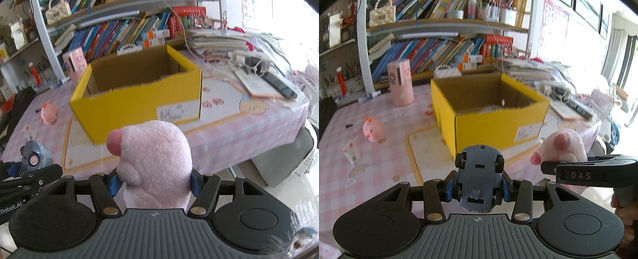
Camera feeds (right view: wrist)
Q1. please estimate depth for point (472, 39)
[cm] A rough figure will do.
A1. 75

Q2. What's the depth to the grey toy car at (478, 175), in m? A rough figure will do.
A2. 0.12

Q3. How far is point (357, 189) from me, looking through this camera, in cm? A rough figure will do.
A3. 22

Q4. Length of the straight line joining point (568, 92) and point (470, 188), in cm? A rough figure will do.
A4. 73

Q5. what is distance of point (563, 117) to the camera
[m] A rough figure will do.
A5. 0.50

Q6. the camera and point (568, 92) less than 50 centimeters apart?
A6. No.

